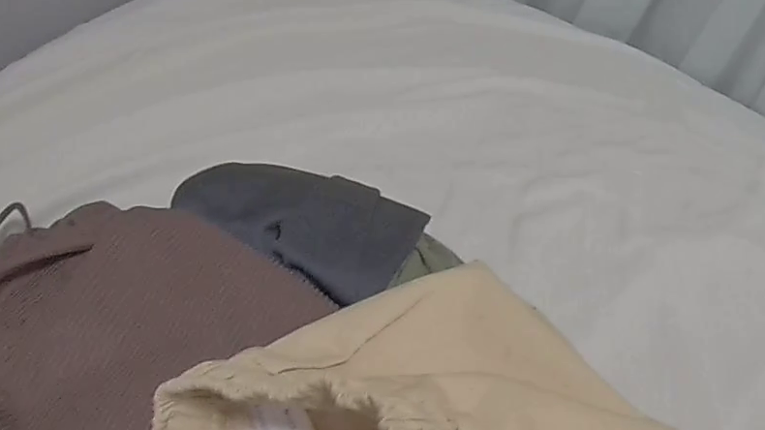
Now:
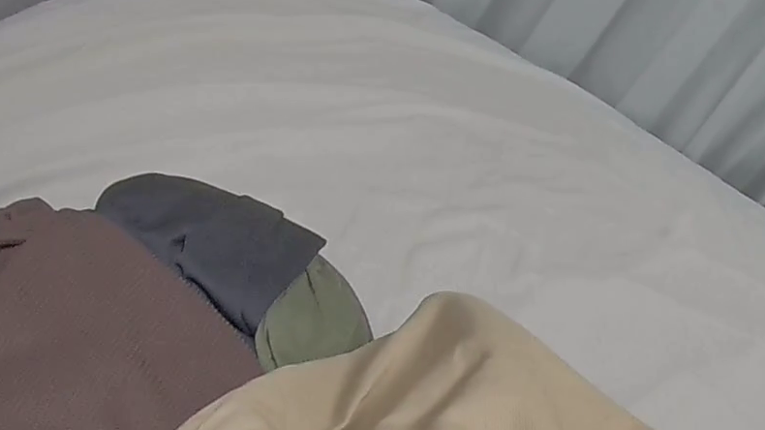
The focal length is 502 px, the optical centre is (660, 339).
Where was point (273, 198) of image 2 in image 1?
[365, 177]
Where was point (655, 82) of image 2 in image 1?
[715, 38]
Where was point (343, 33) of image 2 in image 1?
[399, 18]
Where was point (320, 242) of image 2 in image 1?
[423, 218]
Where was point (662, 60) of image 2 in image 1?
[721, 14]
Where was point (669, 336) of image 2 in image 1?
out of view
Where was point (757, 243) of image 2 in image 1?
out of view
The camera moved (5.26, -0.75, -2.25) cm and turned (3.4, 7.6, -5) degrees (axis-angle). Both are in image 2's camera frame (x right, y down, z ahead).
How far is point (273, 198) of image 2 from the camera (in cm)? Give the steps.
In image 1: (365, 177)
Lens distortion: too large to triangulate
Depth: about 33.1 cm
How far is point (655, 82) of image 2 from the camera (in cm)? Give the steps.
In image 1: (715, 38)
Lens distortion: too large to triangulate
Depth: about 108.7 cm
